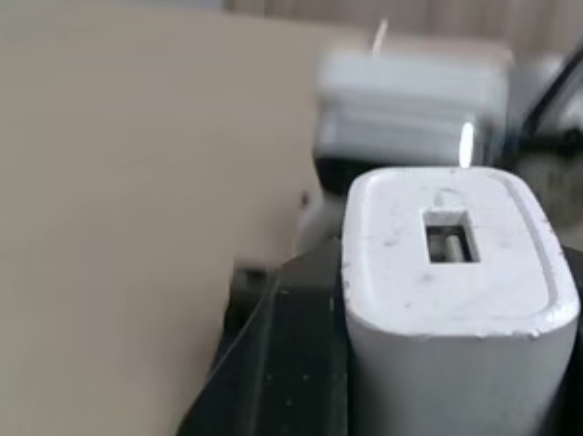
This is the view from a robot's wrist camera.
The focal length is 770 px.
[INFO] deeper object, point column 537, row 141 vs the white charger at column 452, row 381: Point column 537, row 141
[INFO] point column 529, row 157 distance to camera: 263 millimeters
[INFO] farther item, point column 300, row 309 vs point column 244, row 265: Point column 244, row 265
